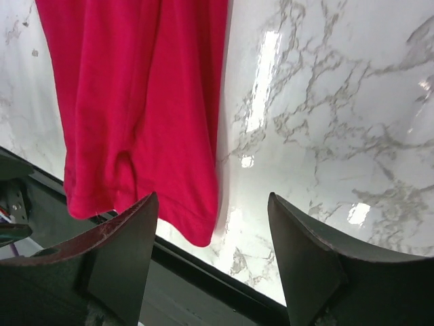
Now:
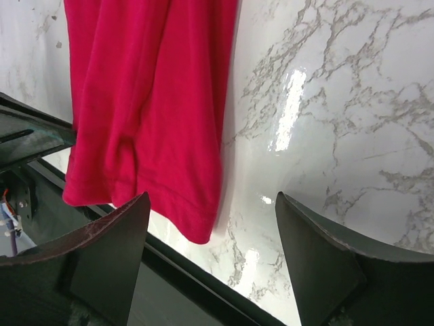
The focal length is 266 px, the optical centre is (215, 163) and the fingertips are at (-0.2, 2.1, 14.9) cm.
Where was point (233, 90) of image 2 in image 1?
[225, 115]
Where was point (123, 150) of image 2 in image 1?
[121, 163]
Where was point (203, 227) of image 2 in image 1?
[204, 233]
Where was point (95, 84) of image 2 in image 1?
[88, 105]
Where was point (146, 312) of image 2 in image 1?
[156, 297]
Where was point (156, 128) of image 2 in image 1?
[153, 144]
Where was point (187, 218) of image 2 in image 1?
[189, 225]
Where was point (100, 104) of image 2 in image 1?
[94, 123]
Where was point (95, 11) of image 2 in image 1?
[77, 29]
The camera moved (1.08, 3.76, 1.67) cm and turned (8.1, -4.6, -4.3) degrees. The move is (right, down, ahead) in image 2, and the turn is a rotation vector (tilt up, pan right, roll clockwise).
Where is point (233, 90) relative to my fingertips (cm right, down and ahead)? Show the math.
Match in image 1: (225, 115)
Lens distortion: small
Without the rotation = (225, 115) rotated by (-8.1, 4.6, 4.3) degrees = (248, 155)
Shift in y = 155 - 90 = 65 px
Pixels from centre = 155 - 163 = -8 px
Depth = (focal length * move down - pixels from centre * move ahead) / shift = (266 * 3.76 - (-8) * 1.67) / 65 = (1000.16 - (-13.36)) / 65 = 1013.52 / 65 = 15.6 cm
Right of the camera = (x - centre x) * depth / focal length = (233 - 215) * 15.6 / 266 = 1.1 cm
Down from the camera = (y - centre y) * depth / focal length = (90 - 163) * 15.6 / 266 = -4.3 cm
Offset = (right, down, depth) - fingertips = (1.1, -4.3, 15.6) - (-0.2, 2.1, 14.9) = (1.3, -6.4, 0.7) cm
Would the fingertips close on that exact spot? no
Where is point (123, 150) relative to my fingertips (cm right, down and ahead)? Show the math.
Match in image 1: (121, 163)
Lens distortion: small
Without the rotation = (121, 163) rotated by (-8.1, 4.6, 4.3) degrees = (143, 194)
Shift in y = 194 - 150 = 44 px
Pixels from centre = 194 - 163 = 31 px
Depth = (focal length * move down - pixels from centre * move ahead) / shift = (266 * 3.76 - 31 * 1.67) / 44 = (1000.16 - 51.77) / 44 = 948.39 / 44 = 21.6 cm
Right of the camera = (x - centre x) * depth / focal length = (123 - 215) * 21.6 / 266 = -7.5 cm
Down from the camera = (y - centre y) * depth / focal length = (150 - 163) * 21.6 / 266 = -1.1 cm
Offset = (right, down, depth) - fingertips = (-7.5, -1.1, 21.6) - (-0.2, 2.1, 14.9) = (-7.3, -3.2, 6.7) cm
Would the fingertips close on that exact spot? no
